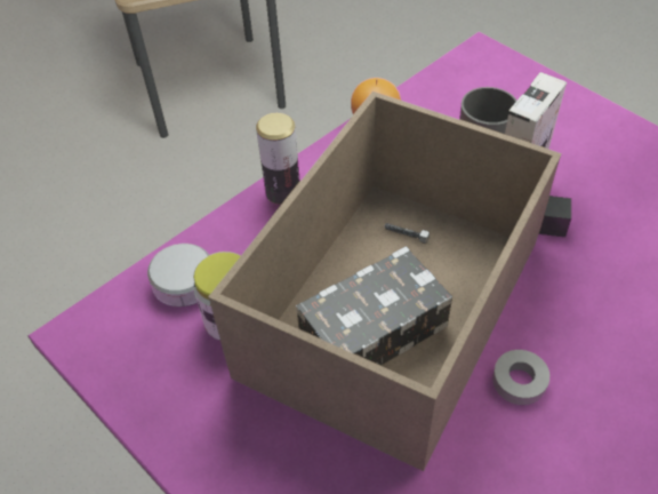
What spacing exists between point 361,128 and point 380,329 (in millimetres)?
277

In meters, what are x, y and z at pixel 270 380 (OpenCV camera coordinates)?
(-0.068, 0.154, 0.861)

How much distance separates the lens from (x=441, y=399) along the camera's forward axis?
74.0 centimetres

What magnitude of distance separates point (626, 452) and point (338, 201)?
474 mm

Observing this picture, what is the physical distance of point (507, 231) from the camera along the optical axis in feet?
3.41

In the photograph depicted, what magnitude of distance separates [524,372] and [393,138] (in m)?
0.36

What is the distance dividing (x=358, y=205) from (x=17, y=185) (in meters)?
1.48

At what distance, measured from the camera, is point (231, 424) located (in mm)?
876

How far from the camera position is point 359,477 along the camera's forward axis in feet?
2.72

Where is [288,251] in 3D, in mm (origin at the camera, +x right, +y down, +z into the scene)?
(-49, 5, 912)

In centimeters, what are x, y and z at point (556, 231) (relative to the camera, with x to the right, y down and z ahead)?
(32.0, -2.2, 103.7)

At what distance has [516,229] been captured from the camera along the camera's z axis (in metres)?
0.83

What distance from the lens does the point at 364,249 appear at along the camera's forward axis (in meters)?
1.04

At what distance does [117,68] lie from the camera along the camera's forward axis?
8.409 feet

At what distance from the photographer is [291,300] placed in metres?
0.98

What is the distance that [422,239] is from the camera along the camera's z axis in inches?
40.59
